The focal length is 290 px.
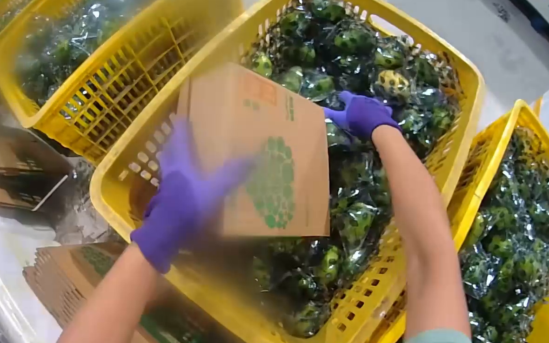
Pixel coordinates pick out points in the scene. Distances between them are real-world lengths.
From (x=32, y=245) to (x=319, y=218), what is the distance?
64.2 cm

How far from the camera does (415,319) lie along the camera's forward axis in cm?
20.8

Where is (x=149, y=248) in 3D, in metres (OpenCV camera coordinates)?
(-0.106, 0.065, 0.221)

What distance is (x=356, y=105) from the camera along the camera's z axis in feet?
1.42

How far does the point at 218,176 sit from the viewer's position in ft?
0.88

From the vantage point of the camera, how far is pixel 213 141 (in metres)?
0.30

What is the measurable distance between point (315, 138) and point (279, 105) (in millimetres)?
82

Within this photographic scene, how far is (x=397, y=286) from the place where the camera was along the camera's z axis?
30.9cm

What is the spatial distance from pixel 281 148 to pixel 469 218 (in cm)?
29.7

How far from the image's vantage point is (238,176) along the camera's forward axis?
281 mm

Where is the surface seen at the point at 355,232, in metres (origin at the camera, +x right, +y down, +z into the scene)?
(0.129, 0.093, 0.432)

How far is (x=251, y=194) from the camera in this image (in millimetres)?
304

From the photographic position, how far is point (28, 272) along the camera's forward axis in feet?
1.13

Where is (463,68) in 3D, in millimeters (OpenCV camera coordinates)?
(371, -207, 441)

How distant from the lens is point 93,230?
1.940ft
